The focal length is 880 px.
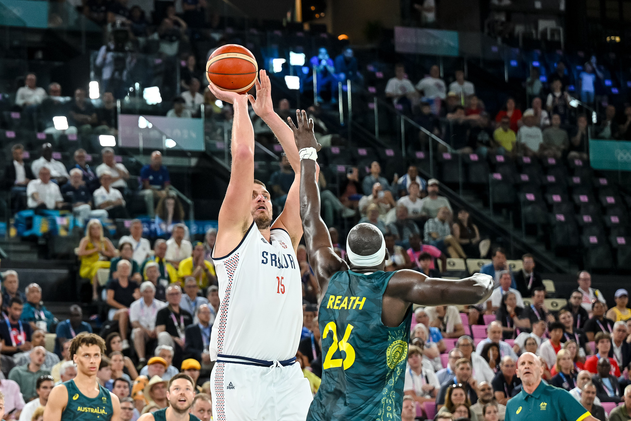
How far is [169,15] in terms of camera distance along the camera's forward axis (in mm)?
21094

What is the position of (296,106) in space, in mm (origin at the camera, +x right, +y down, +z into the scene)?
(-421, -2300, 19469)

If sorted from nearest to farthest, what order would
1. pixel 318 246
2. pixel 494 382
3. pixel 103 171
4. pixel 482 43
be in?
1. pixel 318 246
2. pixel 494 382
3. pixel 103 171
4. pixel 482 43

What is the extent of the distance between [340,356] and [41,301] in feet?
29.6

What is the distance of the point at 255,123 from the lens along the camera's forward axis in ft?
59.9

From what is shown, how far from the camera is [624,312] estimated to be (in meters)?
15.5

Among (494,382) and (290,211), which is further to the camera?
(494,382)

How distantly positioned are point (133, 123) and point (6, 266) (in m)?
3.97

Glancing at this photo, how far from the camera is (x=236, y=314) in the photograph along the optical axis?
5.46 meters

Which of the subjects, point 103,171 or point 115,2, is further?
point 115,2

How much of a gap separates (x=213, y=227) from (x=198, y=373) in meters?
4.72

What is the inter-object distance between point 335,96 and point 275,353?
1520 cm

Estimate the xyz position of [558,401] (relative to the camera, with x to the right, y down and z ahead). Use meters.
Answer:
(2.21, 1.73, 7.97)

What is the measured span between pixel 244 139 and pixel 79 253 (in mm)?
9027

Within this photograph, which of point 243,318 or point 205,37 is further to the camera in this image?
point 205,37

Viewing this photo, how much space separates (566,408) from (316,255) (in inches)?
148

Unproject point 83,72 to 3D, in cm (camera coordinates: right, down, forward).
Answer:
(-491, -292, 1856)

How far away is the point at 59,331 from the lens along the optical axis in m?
12.0

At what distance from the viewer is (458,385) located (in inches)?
452

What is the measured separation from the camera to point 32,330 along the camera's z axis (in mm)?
11938

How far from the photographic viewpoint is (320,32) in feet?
78.5

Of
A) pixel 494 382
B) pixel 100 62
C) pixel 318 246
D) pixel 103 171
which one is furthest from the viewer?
pixel 100 62

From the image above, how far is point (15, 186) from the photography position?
14.5 meters
